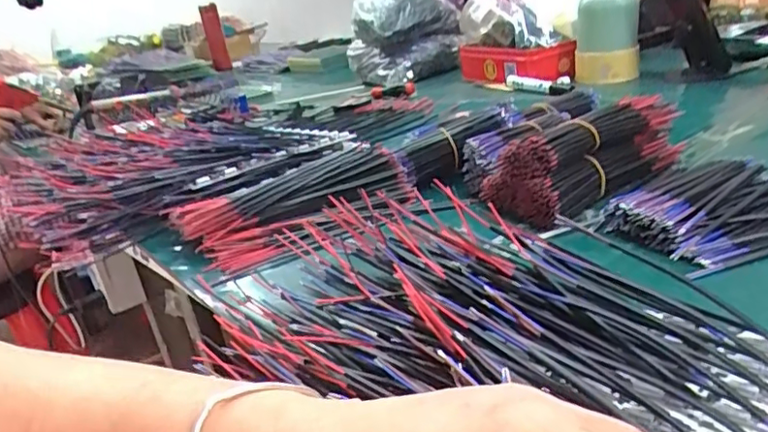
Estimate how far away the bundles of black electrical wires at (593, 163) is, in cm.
53.6
